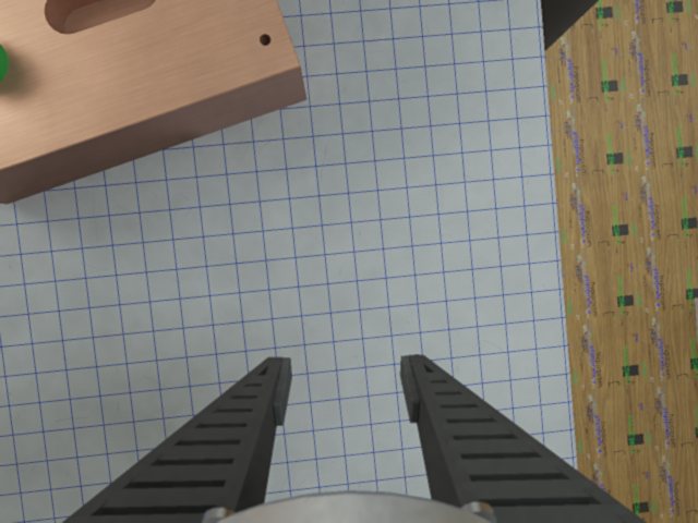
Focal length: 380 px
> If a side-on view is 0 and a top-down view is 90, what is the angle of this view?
87°
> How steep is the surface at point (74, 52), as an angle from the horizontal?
0°
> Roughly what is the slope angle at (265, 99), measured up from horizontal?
90°
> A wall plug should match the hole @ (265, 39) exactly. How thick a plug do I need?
0.6 cm
